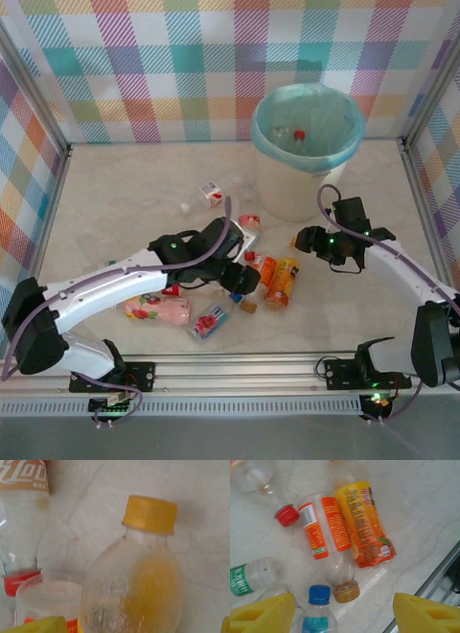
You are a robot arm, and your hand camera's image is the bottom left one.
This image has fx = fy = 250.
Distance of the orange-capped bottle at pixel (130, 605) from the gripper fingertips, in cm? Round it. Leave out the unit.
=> 4
